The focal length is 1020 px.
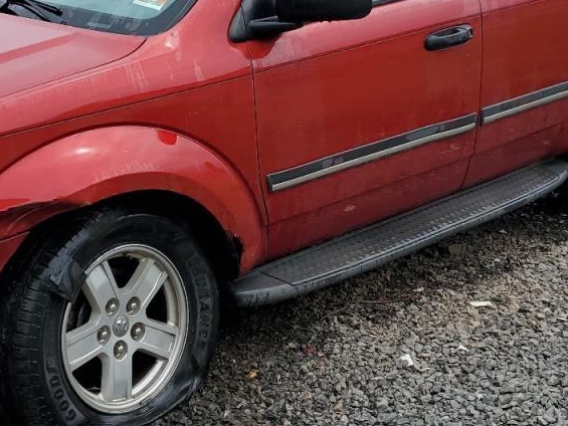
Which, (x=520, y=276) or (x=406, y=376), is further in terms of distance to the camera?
(x=520, y=276)

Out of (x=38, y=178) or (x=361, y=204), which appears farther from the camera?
(x=361, y=204)

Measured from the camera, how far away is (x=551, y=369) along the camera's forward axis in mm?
3949

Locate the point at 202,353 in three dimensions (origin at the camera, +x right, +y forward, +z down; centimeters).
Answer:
(-28, 350, 48)

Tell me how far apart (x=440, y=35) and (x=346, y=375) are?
1.36 metres

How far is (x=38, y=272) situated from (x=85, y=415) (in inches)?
20.6

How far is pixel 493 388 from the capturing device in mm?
3803

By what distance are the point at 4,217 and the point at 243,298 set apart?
3.33 feet

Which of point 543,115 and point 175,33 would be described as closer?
point 175,33

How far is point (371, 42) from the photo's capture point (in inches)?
149

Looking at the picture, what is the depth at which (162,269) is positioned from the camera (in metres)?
3.33

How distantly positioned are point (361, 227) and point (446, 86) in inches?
25.8

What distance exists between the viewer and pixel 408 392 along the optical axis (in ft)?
12.3

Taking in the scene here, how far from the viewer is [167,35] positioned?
10.7 ft

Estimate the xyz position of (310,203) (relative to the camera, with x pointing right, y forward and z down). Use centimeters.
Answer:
(9, 378, -4)

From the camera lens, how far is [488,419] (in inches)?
141

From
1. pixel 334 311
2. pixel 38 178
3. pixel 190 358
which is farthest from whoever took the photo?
pixel 334 311

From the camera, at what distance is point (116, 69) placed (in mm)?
3122

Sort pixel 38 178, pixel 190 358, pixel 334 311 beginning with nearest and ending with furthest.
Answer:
1. pixel 38 178
2. pixel 190 358
3. pixel 334 311

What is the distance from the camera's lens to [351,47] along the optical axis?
3729 millimetres

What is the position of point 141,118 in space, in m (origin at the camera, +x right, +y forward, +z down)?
(-0.45, 3.17, -0.30)

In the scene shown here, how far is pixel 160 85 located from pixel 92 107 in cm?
25

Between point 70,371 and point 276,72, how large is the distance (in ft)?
3.99
